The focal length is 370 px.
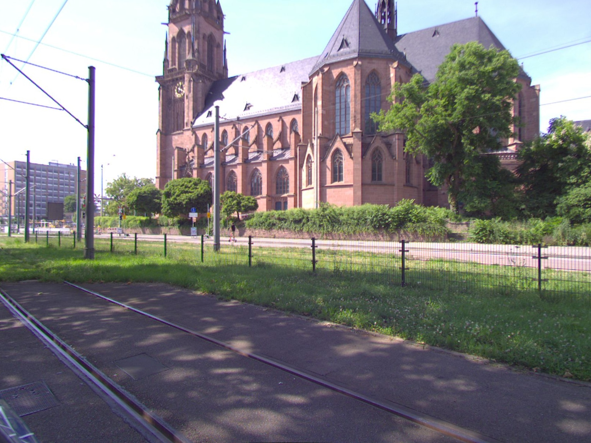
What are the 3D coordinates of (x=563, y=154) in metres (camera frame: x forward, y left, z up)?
(29.72, -21.29, 5.19)

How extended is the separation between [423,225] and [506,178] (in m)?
11.2

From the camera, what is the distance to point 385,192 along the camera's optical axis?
4200 cm

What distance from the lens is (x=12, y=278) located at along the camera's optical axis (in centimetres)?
976

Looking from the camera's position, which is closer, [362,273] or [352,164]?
[362,273]

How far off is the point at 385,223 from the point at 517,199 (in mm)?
11560

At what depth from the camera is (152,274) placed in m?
9.90

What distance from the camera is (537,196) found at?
33.3 metres

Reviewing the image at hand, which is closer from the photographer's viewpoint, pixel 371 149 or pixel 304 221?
pixel 304 221

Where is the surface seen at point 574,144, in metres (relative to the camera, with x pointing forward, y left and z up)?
(29.15, -21.75, 5.83)

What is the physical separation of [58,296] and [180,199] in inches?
1694

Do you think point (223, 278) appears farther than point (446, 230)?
No

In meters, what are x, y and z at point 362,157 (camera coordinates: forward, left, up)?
(41.60, -7.49, 7.01)

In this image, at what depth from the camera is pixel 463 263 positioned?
15081 millimetres

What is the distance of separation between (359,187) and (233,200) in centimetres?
1515

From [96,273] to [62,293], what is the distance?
205 centimetres

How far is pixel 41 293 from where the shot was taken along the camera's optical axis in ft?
26.5

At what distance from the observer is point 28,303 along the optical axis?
272 inches

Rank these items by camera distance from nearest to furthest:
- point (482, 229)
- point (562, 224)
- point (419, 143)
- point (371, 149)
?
point (562, 224) → point (482, 229) → point (419, 143) → point (371, 149)

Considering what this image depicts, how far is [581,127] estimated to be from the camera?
28330mm

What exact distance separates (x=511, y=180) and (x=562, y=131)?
7.23m

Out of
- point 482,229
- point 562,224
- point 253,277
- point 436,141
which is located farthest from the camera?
point 436,141

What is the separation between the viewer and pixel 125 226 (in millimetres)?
63367
